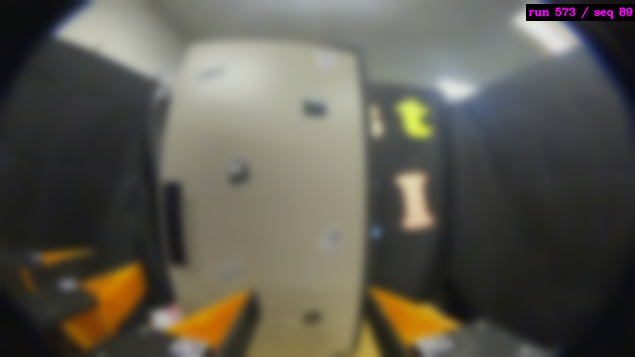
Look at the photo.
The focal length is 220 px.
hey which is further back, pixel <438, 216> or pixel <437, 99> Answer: pixel <437, 99>
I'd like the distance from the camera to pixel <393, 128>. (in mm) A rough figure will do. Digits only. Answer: 1175
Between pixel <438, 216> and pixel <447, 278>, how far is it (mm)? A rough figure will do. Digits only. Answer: 377
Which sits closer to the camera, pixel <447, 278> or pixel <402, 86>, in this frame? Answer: pixel <447, 278>
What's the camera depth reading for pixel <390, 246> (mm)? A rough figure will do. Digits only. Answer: 925
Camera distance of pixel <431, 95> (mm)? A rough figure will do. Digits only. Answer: 1302
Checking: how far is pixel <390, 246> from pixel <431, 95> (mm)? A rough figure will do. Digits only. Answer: 1194
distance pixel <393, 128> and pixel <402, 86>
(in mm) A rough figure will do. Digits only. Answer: 465
